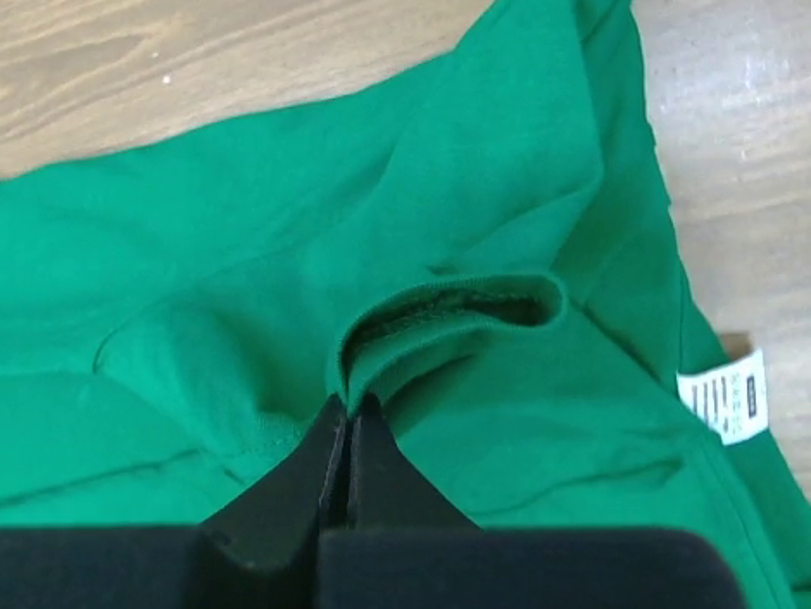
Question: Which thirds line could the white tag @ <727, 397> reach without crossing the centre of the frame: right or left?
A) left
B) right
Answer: B) right

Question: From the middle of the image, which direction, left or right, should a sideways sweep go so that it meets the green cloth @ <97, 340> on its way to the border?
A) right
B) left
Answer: B) left

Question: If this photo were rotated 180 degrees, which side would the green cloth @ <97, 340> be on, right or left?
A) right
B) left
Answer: A) right

